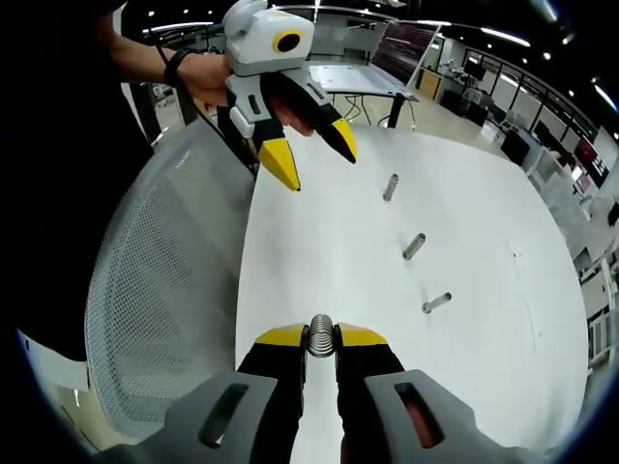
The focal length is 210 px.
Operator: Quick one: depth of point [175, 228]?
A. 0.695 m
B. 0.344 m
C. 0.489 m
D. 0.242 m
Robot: D. 0.242 m
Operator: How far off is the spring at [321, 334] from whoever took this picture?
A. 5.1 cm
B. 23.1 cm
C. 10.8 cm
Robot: C. 10.8 cm
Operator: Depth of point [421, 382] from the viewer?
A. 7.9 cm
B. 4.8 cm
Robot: B. 4.8 cm
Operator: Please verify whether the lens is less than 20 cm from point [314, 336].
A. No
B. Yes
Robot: B. Yes
